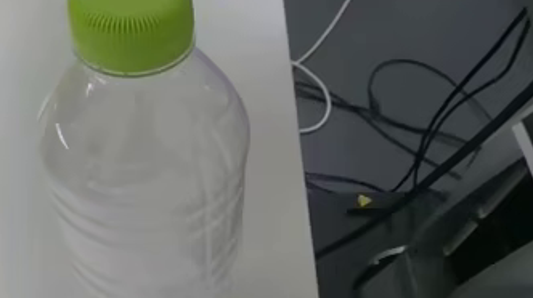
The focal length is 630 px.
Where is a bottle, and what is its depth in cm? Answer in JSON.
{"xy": [143, 161], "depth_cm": 17.2}
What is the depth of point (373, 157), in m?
1.366
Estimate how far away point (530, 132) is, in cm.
60.0
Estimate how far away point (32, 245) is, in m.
0.345
